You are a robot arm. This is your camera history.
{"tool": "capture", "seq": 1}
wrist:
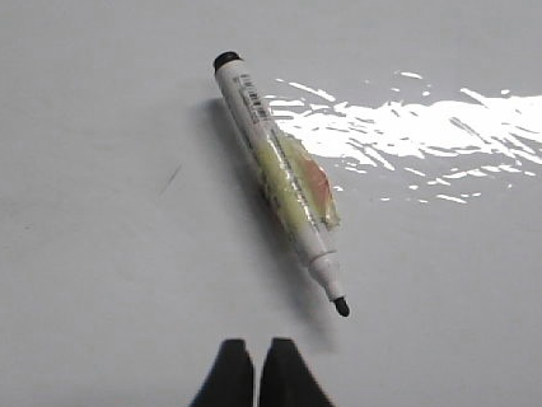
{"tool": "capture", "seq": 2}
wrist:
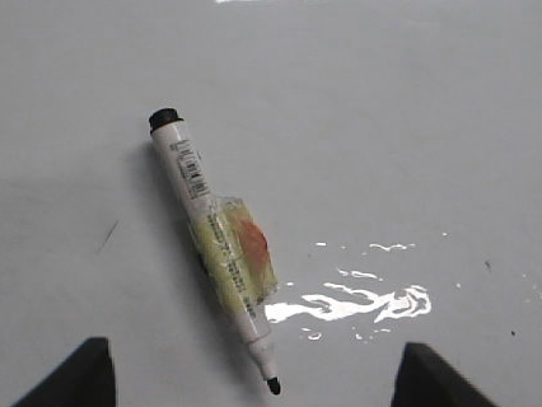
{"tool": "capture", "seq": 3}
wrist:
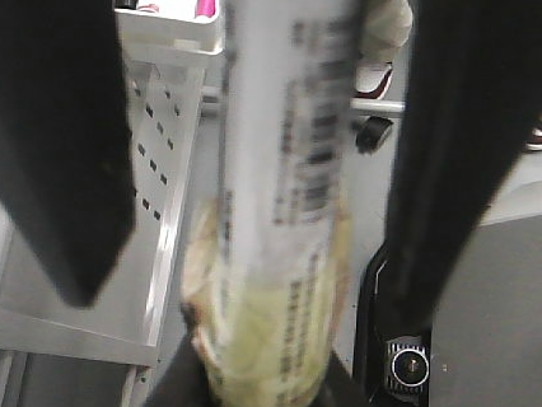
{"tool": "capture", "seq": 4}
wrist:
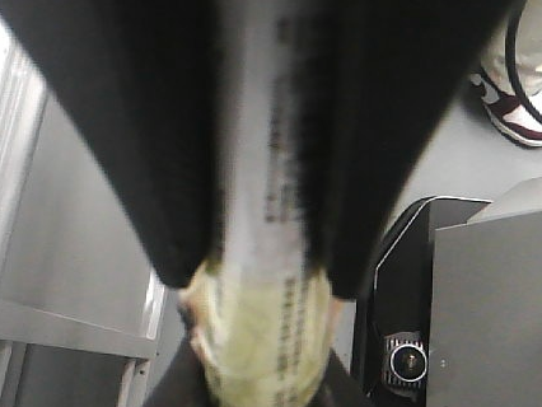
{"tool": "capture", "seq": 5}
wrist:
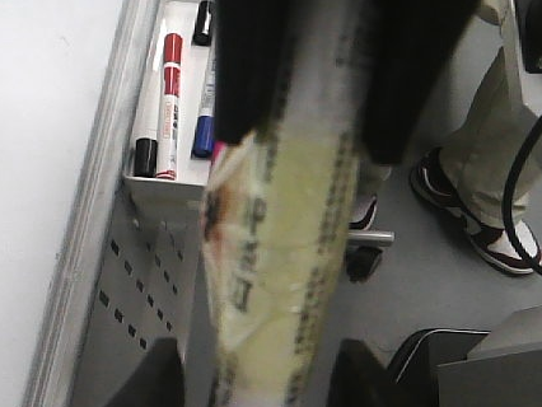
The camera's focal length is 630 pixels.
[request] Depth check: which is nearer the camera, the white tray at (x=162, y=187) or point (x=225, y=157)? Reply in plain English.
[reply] Pretty sure it's point (x=225, y=157).
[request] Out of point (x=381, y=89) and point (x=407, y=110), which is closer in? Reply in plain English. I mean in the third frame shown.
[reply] The nearer one is point (x=407, y=110).
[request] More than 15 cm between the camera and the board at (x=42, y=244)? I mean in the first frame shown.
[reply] yes
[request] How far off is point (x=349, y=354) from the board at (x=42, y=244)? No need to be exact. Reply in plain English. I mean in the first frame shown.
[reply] Looks like 14 cm.
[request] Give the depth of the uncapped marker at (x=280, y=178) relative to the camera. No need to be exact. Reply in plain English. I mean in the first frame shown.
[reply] Estimated at 26 cm.
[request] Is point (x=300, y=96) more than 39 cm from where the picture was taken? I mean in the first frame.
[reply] no
